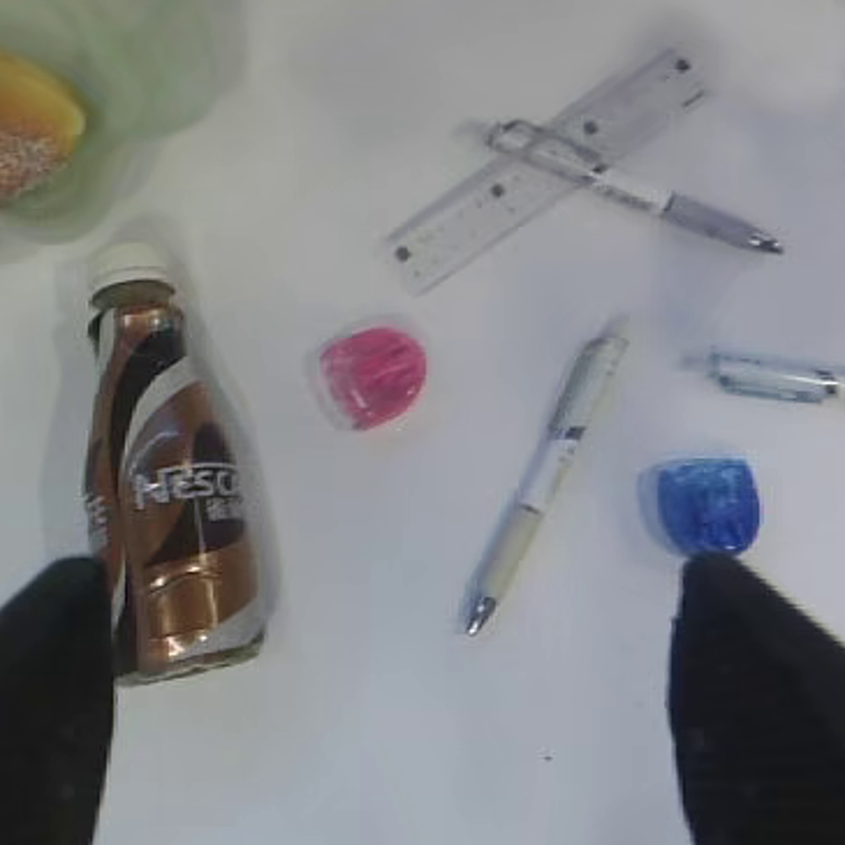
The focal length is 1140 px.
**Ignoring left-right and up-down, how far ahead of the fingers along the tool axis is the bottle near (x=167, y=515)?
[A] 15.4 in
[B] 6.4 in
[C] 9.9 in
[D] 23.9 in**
C

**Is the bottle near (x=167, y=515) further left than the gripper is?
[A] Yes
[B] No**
A

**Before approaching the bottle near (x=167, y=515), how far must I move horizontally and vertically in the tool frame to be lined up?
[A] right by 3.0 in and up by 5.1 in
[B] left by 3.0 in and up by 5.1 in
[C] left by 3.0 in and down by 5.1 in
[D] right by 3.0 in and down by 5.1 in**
C

